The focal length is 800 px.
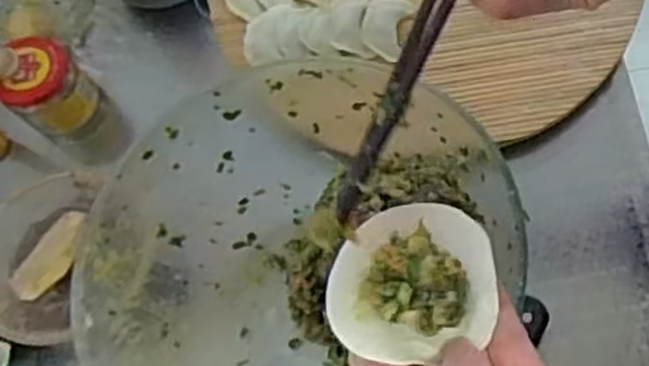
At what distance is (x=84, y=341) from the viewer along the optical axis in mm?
512

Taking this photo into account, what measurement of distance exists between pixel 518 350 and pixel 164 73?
1.781 feet

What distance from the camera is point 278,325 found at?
61.2 centimetres

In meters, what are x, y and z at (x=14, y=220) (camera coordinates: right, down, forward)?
(-0.199, 0.023, 0.600)

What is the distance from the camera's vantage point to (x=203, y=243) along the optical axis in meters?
0.607

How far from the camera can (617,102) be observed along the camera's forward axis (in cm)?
64.0

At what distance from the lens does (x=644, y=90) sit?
1.486 metres

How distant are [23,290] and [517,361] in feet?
1.240

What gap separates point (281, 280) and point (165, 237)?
0.092 meters

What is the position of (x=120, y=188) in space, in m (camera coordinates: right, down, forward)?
(-0.122, 0.002, 0.546)

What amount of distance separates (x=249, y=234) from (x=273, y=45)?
148 millimetres

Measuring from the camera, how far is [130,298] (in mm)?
556

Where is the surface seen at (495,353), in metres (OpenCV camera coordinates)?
(0.064, 0.064, 0.296)

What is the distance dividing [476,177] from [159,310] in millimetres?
227

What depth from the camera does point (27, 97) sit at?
2.130 ft

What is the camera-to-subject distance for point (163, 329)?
0.570m

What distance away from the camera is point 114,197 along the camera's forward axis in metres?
0.545

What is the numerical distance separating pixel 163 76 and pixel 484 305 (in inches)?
20.74
